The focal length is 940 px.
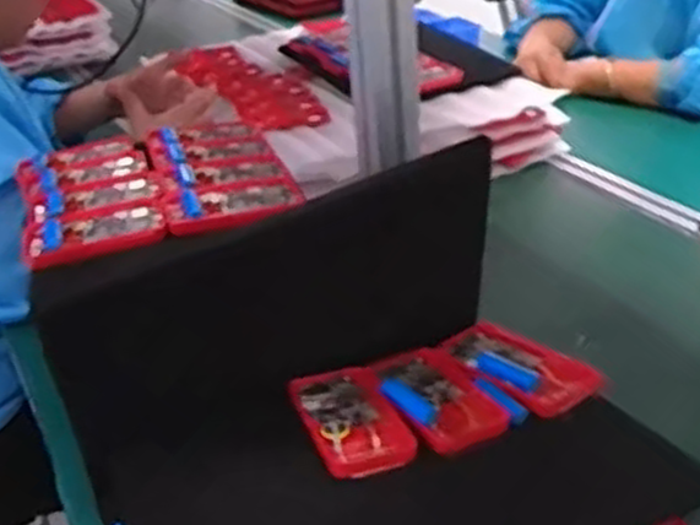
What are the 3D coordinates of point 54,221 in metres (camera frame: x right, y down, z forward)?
(-0.263, -0.037, 0.829)

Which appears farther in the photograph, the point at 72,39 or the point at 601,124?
the point at 72,39

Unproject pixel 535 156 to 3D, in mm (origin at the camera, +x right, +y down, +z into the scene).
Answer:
(254, -146, 1303)

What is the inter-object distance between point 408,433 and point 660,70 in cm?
98.8

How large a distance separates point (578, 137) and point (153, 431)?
109.5cm

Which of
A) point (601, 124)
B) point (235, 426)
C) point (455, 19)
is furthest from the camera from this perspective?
point (455, 19)

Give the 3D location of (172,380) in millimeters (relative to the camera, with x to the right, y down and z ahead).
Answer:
(-126, 84, 665)

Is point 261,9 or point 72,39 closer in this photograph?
point 72,39

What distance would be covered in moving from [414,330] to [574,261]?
2.184 feet

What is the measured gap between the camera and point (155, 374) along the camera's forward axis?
0.66 meters

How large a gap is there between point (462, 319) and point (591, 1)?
114.7 centimetres

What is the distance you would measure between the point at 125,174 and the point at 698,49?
0.90m

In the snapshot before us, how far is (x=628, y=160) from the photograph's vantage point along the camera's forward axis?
5.199ft

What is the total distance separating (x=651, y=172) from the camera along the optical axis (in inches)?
62.75

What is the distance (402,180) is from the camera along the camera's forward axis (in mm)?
676

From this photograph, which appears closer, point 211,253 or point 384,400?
point 211,253

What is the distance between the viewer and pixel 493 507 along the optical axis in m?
0.59

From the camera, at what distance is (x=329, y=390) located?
721mm

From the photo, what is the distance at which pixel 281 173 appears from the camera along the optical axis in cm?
89.4

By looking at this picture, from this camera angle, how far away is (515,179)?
134.0 centimetres

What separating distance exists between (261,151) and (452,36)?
1001 millimetres

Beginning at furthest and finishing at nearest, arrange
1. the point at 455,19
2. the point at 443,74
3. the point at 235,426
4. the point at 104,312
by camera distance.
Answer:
1. the point at 455,19
2. the point at 443,74
3. the point at 235,426
4. the point at 104,312

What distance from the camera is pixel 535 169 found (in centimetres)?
133.0
